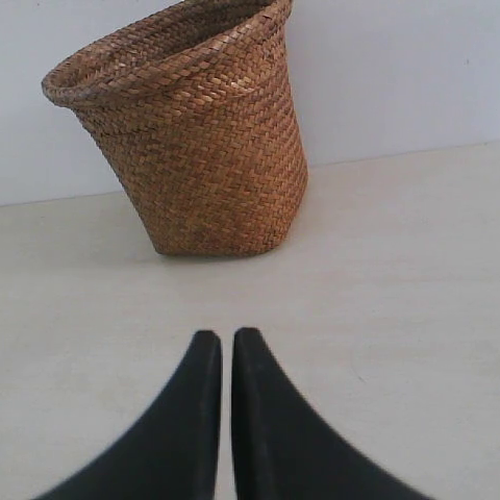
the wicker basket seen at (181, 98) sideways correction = Left by 3 centimeters.
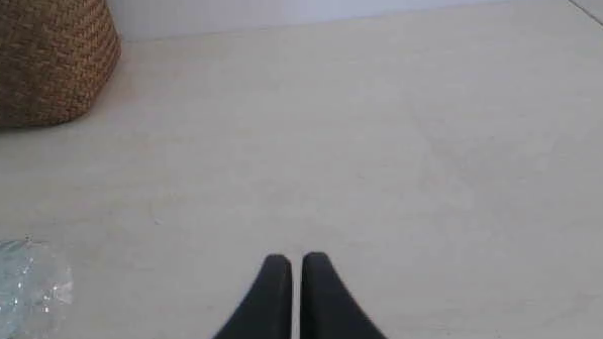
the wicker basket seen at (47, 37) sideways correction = Left by 22 centimeters.
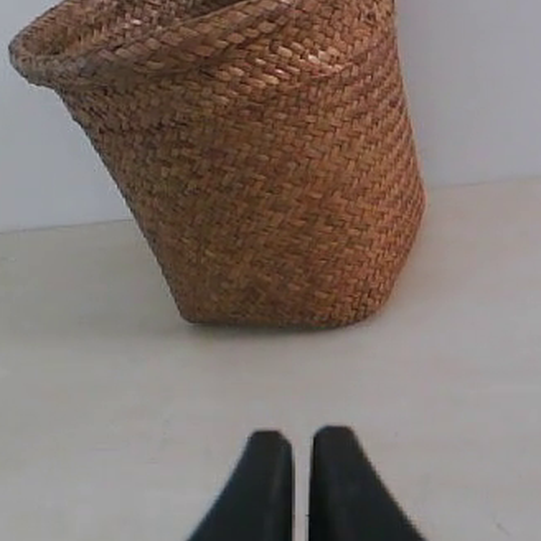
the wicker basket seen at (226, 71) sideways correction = Left by 4 centimeters.
